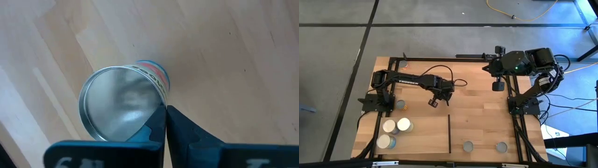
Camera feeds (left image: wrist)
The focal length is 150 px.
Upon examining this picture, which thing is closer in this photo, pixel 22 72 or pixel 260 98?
pixel 260 98

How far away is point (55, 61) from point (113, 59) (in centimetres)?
9.3

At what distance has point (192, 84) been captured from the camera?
7.68 inches

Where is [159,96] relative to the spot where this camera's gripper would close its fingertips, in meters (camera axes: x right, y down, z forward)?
(-0.003, -0.010, 0.016)

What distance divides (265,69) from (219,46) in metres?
0.060

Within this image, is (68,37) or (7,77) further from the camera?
(7,77)

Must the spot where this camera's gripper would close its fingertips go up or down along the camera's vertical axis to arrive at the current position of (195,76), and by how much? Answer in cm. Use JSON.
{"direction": "up", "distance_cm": 3.0}

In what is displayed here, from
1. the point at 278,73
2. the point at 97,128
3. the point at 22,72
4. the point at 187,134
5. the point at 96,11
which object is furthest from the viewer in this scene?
the point at 22,72

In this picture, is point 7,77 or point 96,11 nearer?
point 96,11

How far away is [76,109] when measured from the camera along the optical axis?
0.234 metres

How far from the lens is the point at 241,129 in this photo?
0.196 metres

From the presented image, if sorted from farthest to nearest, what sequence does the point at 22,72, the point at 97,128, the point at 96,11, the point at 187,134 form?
the point at 22,72 > the point at 96,11 > the point at 97,128 > the point at 187,134

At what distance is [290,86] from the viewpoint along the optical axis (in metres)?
0.175

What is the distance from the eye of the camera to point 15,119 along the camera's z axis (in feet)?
0.855

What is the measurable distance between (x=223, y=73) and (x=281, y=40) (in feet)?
0.227

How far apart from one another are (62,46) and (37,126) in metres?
0.147

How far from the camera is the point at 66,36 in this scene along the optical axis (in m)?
0.212

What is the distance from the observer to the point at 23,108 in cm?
25.2

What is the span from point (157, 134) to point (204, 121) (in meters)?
0.158

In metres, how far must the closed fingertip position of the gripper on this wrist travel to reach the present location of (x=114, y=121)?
0.046

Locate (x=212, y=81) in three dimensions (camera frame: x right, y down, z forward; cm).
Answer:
(7.8, -0.5, 19.0)

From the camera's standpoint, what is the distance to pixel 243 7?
0.167 m

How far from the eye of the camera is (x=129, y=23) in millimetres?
193

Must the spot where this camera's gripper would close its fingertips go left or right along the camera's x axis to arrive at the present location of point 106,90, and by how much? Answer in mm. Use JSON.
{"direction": "left", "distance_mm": 47}

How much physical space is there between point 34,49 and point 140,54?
0.164 meters

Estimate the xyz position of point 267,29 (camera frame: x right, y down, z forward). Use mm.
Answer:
(131, -63, 168)

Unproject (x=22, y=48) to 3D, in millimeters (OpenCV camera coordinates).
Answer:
(-197, -57, 229)
